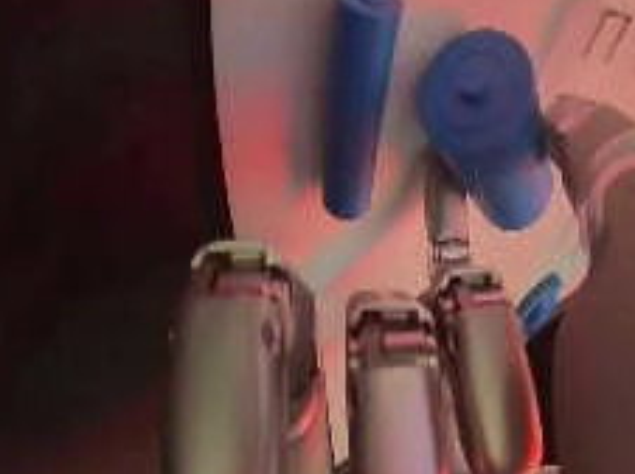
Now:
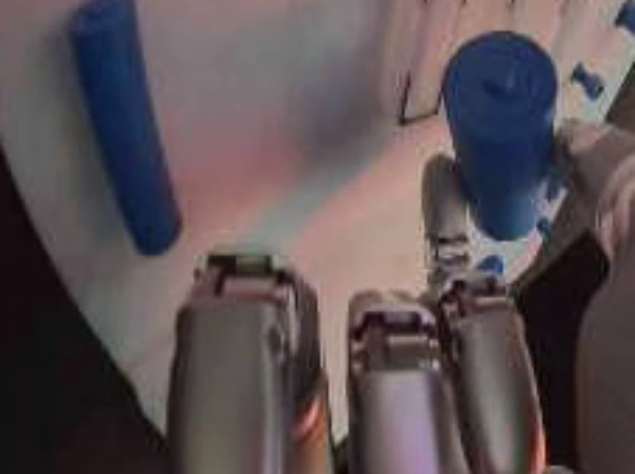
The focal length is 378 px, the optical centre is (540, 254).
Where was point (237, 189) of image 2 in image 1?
[407, 179]
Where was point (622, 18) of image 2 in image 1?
out of view
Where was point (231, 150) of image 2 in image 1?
[415, 145]
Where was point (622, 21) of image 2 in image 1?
out of view
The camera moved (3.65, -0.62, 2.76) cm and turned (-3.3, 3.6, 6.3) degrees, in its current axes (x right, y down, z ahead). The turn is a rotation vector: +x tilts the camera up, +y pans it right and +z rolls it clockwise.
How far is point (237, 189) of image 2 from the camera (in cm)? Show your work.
Same point in image 1: (407, 179)
Lens distortion: too large to triangulate
Depth ≈ 9.3 cm
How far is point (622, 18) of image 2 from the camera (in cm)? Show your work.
Same point in image 1: out of view, so can't triangulate
Depth ≈ 22.3 cm
